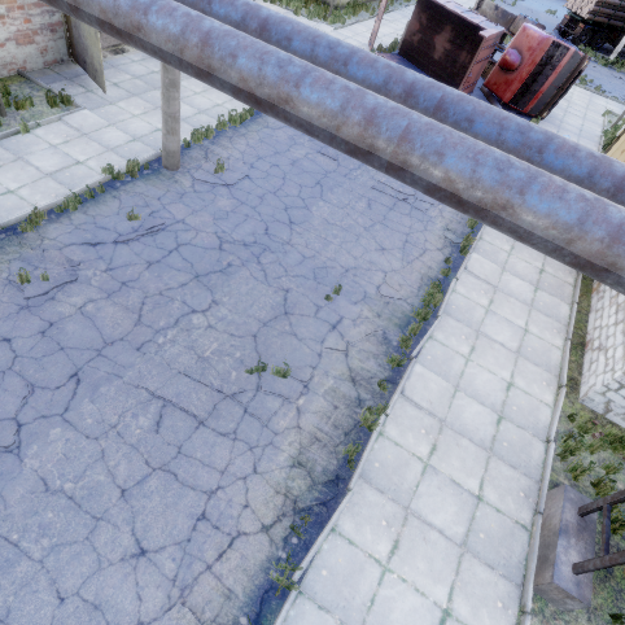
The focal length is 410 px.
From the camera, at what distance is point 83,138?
1157 centimetres

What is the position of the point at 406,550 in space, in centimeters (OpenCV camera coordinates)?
(146, 376, 656)

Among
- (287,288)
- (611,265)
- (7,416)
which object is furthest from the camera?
(287,288)

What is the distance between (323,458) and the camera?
7.11 m

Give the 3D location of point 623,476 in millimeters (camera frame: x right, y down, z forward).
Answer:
(6124, 3274, 8616)

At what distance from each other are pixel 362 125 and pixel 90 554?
6293 millimetres

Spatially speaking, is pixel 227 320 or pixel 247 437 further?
pixel 227 320

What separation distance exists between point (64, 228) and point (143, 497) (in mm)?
6438

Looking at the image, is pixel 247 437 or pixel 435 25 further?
pixel 435 25

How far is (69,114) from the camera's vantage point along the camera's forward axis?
39.4ft

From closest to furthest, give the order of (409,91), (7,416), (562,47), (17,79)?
(409,91), (7,416), (17,79), (562,47)

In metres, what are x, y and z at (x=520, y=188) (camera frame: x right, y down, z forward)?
(1.69, -1.01, 3.57)

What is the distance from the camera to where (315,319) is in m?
9.27

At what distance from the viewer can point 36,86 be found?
12762 millimetres

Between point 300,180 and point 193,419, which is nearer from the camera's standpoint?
point 193,419

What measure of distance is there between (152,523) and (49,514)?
1.42 m

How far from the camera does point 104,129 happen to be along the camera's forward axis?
477 inches

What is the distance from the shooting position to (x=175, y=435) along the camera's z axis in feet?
22.2

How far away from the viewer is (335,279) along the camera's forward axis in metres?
10.3

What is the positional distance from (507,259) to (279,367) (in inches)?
333

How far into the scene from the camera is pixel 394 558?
644 cm

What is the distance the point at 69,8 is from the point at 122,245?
5258mm

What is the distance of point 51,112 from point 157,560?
1276 centimetres
